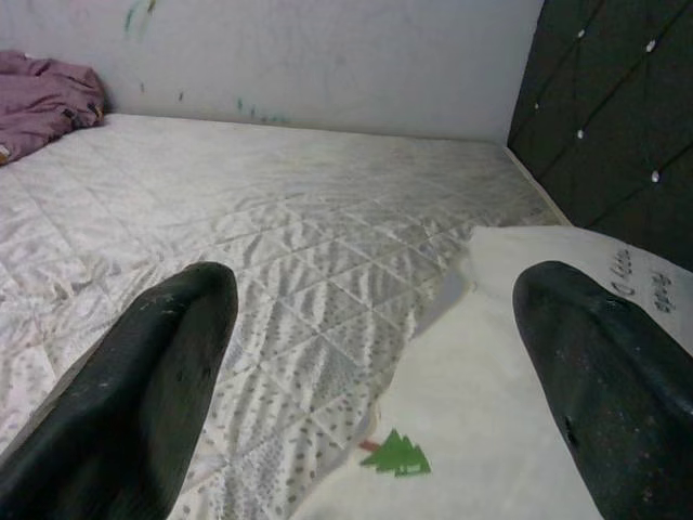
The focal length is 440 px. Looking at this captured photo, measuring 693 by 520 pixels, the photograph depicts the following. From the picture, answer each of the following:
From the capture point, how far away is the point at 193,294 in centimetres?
7.9

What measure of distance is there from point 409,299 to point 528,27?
0.91 m

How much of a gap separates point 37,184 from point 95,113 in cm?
41.5

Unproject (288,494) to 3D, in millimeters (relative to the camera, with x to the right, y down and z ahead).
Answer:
(-56, 216, 406)

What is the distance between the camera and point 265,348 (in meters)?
0.56

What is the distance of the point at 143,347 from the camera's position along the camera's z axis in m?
0.06

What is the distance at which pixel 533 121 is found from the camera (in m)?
1.12

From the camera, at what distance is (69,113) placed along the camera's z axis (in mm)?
1163

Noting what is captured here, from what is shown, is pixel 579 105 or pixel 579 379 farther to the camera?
pixel 579 105

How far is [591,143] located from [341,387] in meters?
0.69

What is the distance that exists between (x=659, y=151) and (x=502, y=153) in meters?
0.58

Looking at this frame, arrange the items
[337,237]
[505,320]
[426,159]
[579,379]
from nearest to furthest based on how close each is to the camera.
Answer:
[579,379] < [505,320] < [337,237] < [426,159]

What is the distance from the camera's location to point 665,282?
0.47 meters

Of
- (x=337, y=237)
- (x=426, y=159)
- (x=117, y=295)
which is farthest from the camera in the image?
(x=426, y=159)

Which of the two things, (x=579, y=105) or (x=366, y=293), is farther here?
(x=579, y=105)

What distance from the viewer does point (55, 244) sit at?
0.73 m

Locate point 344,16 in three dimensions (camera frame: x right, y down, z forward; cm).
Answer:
(-1.3, -65.1, 118.3)

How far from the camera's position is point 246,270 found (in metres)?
0.70

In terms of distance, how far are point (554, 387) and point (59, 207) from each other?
956 millimetres

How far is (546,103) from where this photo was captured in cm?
106.0

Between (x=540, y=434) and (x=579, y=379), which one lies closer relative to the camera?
(x=579, y=379)

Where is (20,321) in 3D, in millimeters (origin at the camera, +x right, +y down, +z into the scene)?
(-427, 80, 572)

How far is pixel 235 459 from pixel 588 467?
419mm
